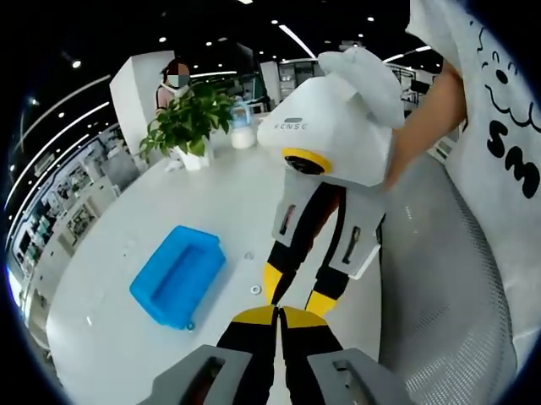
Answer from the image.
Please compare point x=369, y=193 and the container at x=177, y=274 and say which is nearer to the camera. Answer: Point x=369, y=193.
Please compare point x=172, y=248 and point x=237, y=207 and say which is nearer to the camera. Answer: Point x=172, y=248.
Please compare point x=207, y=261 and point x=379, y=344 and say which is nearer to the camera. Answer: Point x=379, y=344.
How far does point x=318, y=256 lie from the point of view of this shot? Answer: Approx. 28.8 cm.
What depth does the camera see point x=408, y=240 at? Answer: Approx. 26.6 cm.
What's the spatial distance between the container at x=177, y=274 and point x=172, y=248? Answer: Approx. 5.4 cm.
